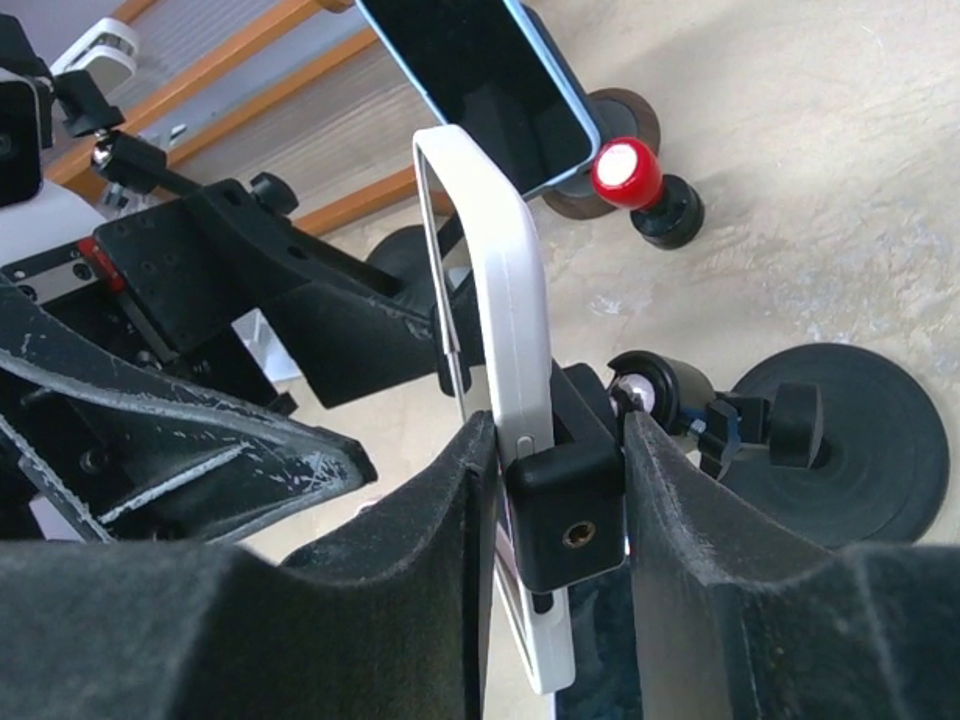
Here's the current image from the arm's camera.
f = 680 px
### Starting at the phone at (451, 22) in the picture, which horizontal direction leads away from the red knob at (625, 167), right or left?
Left.

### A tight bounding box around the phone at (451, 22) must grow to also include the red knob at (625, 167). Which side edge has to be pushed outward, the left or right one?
Right.

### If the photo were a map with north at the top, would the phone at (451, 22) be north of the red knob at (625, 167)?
Yes.

